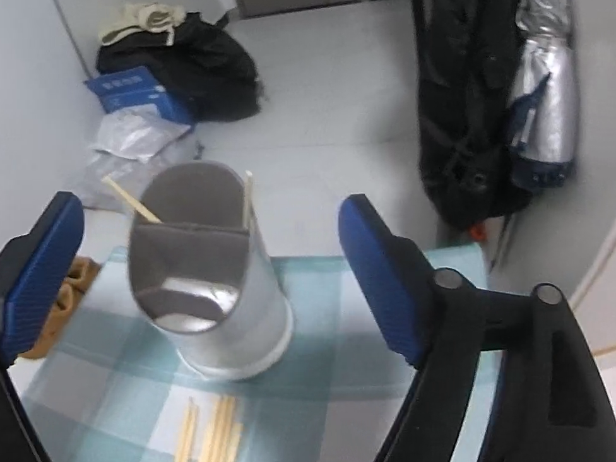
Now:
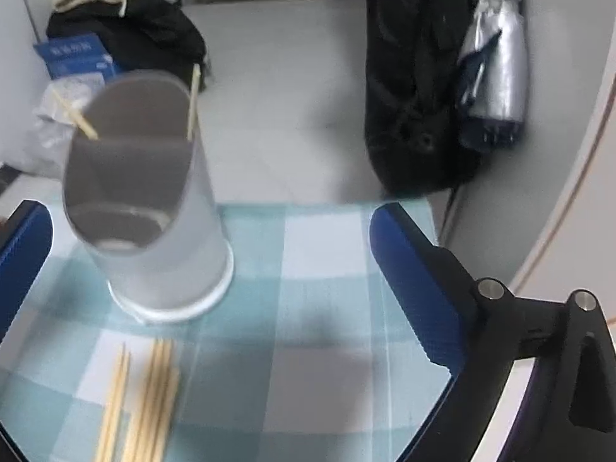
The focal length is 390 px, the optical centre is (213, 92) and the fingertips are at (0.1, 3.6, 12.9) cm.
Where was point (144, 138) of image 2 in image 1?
[202, 226]
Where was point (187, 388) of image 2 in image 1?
[249, 439]
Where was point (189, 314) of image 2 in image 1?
[252, 371]
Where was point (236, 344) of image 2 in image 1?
[295, 397]
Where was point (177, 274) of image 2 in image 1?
[240, 343]
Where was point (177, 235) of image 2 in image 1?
[239, 315]
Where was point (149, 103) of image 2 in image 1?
[204, 189]
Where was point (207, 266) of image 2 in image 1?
[268, 331]
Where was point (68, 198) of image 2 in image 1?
[132, 273]
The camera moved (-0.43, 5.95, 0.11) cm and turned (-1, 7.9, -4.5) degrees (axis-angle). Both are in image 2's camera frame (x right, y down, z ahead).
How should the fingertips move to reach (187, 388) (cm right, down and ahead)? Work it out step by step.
Same point in image 1: (249, 439)
Lens distortion: too large to triangulate
Estimated depth ≈ 22.9 cm
Right of the camera ≈ -1.9 cm
Down from the camera ≈ 22.2 cm
From the fingertips = (right, down, depth) - fingertips = (-1.9, 22.2, 22.9) - (0.1, 3.6, 12.9) = (-2.0, 18.6, 10.0) cm
Would closing now pinch that exact spot? no
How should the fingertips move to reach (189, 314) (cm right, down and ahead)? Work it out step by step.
Same point in image 1: (252, 371)
Lens distortion: too large to triangulate
Estimated depth ≈ 27.9 cm
Right of the camera ≈ -1.9 cm
Down from the camera ≈ 18.0 cm
From the fingertips = (right, down, depth) - fingertips = (-1.9, 18.0, 27.9) - (0.1, 3.6, 12.9) = (-2.0, 14.4, 15.0) cm
Would closing now pinch that exact spot? no
